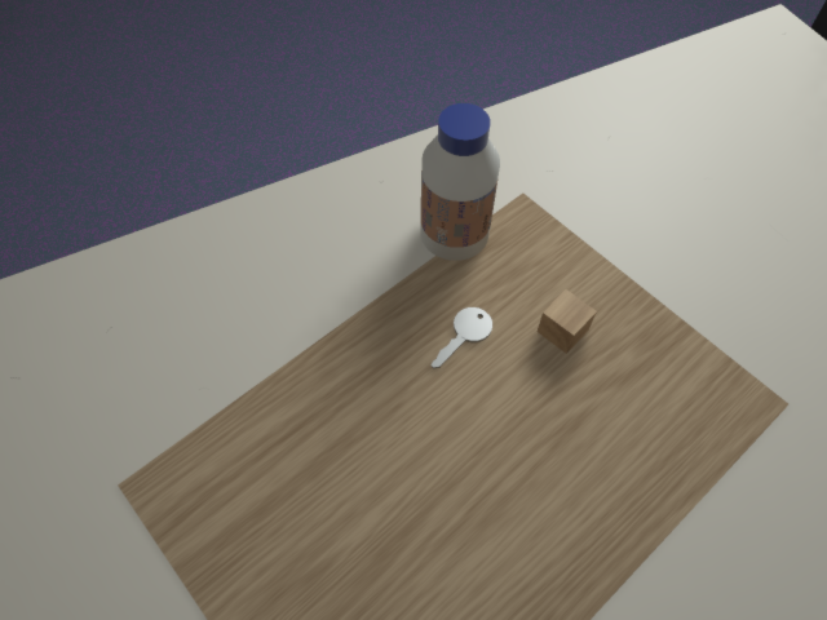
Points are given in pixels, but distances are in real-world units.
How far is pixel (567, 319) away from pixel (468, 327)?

6.3 cm

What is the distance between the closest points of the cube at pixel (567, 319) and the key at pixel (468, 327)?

2.9 cm

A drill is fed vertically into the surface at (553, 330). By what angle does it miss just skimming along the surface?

1°

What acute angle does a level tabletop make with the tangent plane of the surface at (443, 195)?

90°

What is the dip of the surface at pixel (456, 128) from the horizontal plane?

0°

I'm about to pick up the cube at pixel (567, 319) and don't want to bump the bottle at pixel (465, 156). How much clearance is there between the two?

6.8 cm

